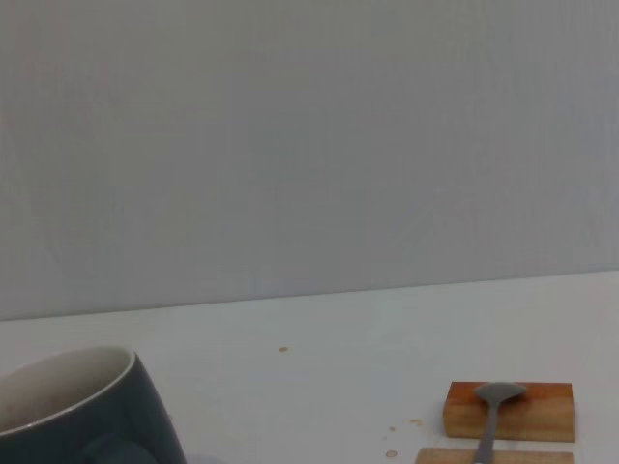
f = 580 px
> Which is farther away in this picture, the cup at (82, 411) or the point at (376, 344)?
The point at (376, 344).
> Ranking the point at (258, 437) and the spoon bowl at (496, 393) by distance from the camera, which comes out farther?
The point at (258, 437).
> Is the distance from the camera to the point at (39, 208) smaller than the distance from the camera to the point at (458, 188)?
No.
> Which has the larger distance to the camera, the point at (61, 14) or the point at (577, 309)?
The point at (61, 14).
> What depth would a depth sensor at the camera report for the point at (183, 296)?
61.7 centimeters.
